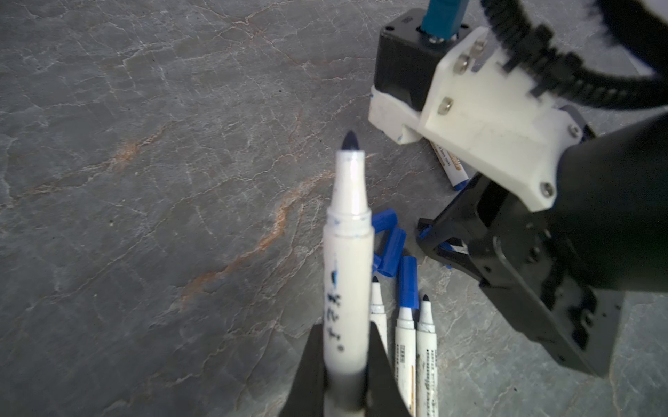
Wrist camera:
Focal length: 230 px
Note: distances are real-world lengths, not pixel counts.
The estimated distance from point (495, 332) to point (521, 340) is 24 mm.
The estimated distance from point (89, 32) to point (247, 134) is 140 mm.
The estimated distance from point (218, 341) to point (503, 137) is 179 mm.
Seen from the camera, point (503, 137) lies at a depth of 93 mm.
